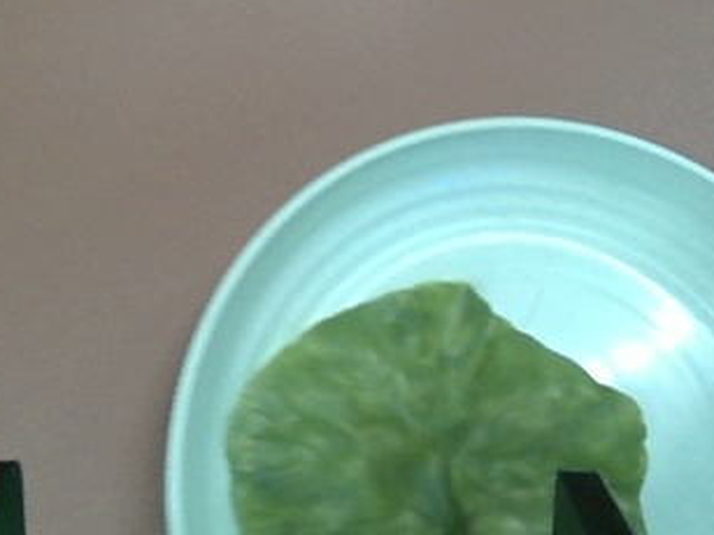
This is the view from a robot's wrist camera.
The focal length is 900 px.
* **lettuce visible:** Yes
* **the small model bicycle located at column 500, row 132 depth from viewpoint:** Not in frame
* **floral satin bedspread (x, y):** No floral satin bedspread visible
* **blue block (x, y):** Not in frame
